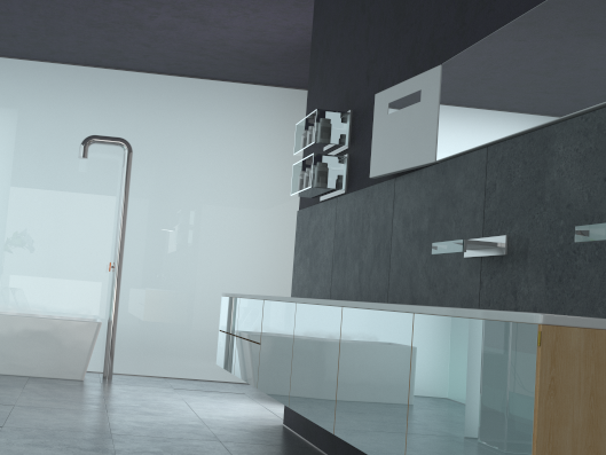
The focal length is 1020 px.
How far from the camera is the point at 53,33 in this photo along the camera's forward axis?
1098 centimetres

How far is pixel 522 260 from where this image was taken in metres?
4.39

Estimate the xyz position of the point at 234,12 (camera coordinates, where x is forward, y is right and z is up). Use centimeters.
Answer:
(972, -66, 208)

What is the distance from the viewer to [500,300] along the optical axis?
15.0 feet

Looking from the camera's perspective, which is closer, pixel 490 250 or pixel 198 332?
pixel 490 250

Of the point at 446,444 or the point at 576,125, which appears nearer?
the point at 446,444

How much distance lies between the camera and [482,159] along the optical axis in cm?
491

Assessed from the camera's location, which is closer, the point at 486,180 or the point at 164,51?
the point at 486,180

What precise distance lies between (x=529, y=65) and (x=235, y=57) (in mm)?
7485

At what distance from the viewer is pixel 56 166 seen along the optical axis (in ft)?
40.5

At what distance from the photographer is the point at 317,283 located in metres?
7.99

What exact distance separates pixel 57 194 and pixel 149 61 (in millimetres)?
2000

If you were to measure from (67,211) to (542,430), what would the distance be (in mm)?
10434

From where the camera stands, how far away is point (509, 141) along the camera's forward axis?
15.2ft

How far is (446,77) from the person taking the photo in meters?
5.45

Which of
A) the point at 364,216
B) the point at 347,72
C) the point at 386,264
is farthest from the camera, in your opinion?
the point at 347,72

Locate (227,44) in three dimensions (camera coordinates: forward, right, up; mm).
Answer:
(10984, -823, 1999)

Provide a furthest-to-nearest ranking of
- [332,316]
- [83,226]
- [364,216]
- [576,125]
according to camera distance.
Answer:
[83,226] → [364,216] → [332,316] → [576,125]

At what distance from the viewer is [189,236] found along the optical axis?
12647 millimetres

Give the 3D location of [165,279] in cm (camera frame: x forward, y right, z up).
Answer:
(1255, -171, -64)

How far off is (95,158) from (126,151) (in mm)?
835

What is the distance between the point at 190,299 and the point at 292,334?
7.46 metres

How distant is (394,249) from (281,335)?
3.25 feet
